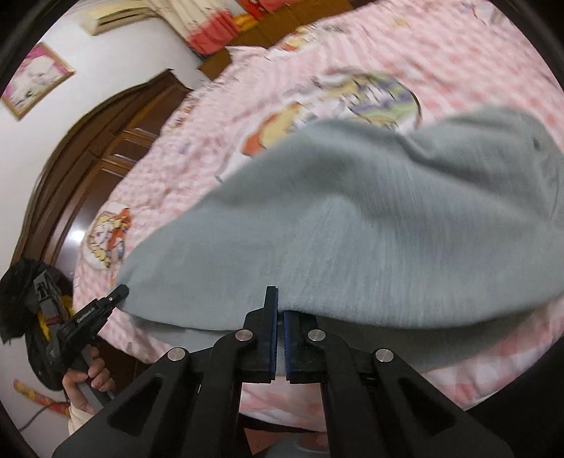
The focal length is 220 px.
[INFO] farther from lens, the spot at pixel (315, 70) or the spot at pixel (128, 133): the spot at pixel (128, 133)
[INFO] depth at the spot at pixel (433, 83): 17.2 cm
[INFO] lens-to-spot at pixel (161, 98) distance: 119.0 cm
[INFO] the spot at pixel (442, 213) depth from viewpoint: 10.1 cm
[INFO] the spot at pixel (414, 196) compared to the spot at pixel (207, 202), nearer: the spot at pixel (414, 196)
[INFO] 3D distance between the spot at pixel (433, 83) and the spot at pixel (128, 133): 142.4 cm
